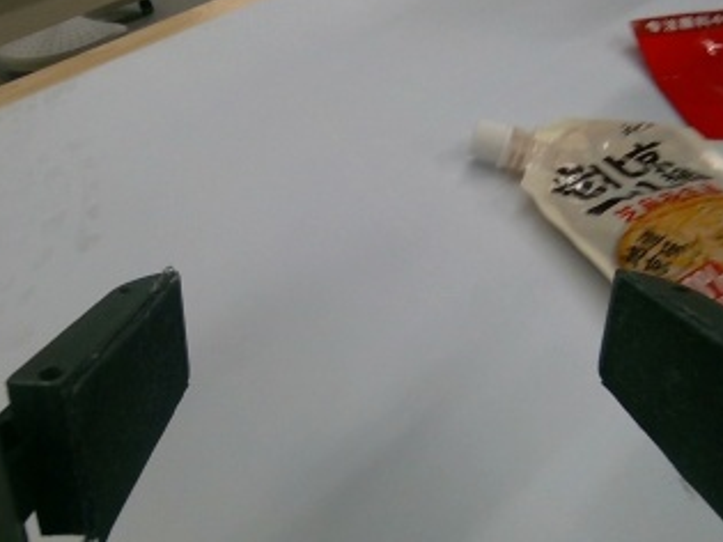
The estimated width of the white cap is 2cm.
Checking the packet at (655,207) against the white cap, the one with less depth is the packet.
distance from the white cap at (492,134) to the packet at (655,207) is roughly 8cm
